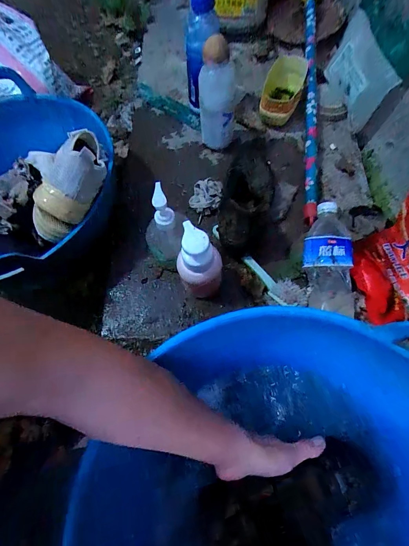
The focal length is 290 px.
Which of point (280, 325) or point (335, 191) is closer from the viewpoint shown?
point (280, 325)

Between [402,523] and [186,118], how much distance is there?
30.27 inches

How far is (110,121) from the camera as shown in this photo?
2.433 ft

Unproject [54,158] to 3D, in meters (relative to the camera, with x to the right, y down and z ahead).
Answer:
(-0.277, -0.212, 0.537)

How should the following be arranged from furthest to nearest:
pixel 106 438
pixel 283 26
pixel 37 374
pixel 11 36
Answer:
1. pixel 283 26
2. pixel 11 36
3. pixel 106 438
4. pixel 37 374

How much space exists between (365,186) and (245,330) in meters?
0.442

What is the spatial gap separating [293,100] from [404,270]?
0.416m

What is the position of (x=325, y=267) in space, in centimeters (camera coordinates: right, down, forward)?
(19.2, -0.9, 46.0)

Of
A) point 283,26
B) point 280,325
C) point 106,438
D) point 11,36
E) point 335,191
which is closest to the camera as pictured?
point 106,438

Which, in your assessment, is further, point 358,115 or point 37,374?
point 358,115

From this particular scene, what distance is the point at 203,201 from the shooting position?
55.1cm

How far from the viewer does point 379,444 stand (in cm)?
35.8

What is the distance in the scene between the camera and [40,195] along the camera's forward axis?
399 millimetres

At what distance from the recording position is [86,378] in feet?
0.666

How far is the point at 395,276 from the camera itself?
1.657ft

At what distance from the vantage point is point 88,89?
74.9 cm

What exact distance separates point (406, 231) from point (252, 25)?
66.6 cm

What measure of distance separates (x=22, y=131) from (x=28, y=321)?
2.315 feet

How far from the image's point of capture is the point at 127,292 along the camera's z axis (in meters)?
0.518

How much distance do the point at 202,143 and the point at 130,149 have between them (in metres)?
0.176

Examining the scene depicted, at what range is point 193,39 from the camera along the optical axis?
54.2 cm

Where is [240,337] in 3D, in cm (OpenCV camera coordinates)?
(4.1, 7.4, 33.4)

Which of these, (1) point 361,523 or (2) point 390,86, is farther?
(2) point 390,86
